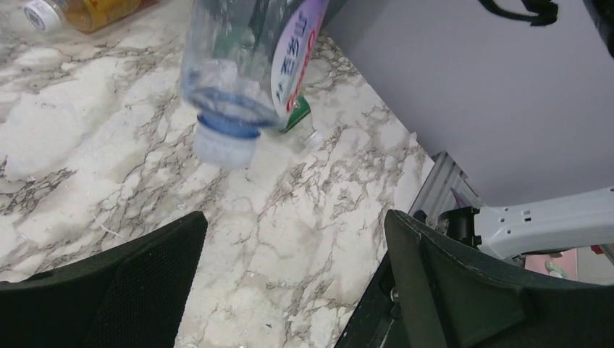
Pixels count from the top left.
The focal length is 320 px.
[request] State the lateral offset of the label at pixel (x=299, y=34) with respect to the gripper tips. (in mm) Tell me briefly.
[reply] 3mm to the right, more or less.
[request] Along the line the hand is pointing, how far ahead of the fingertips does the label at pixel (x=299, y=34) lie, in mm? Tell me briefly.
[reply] About 49mm, forward only.
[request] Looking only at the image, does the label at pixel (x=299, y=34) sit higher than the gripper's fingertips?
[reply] Yes.
